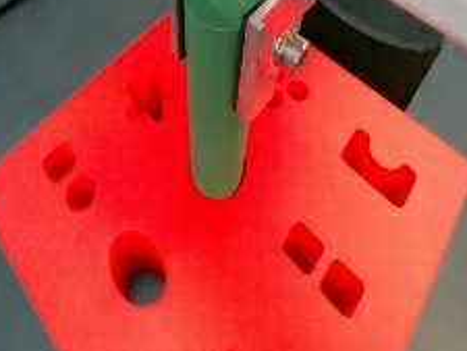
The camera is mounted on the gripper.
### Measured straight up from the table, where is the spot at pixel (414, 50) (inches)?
Its height is 2.5 in.

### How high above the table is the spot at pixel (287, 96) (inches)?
Its height is 1.9 in.

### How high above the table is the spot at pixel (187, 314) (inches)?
It's 2.0 in up.

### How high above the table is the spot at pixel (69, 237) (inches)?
It's 2.0 in up.

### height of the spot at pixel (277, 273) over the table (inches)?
It's 2.0 in up.

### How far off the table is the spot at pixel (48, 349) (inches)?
It's 0.0 in up.

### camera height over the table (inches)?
The camera is at 8.9 in.

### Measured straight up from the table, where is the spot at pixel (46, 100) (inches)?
Its height is 0.0 in.

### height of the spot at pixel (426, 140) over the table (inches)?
It's 1.9 in up.

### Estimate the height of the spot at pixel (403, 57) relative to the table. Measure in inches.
Its height is 2.2 in.

